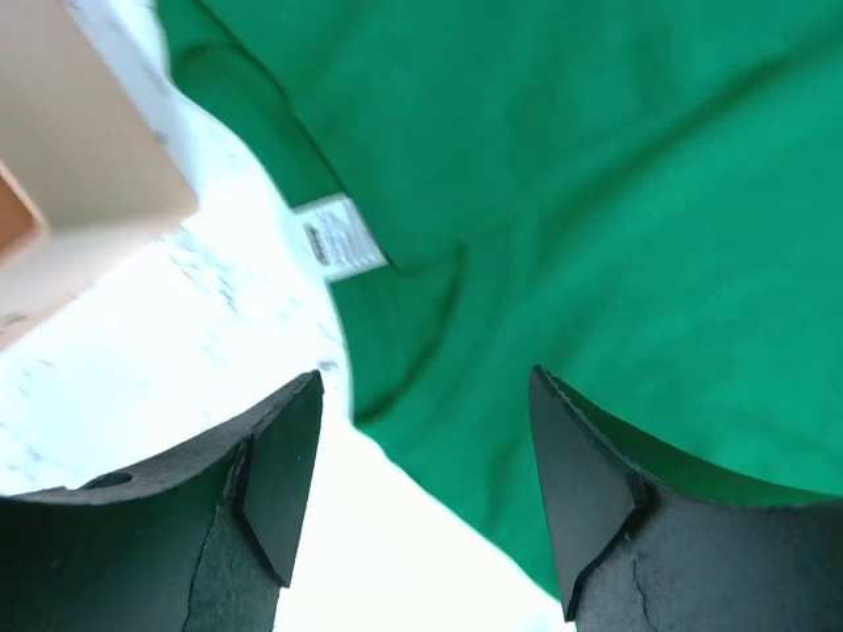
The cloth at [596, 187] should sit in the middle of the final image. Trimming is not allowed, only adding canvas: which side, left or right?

Right.

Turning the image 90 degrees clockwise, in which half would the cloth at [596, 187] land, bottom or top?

Bottom.

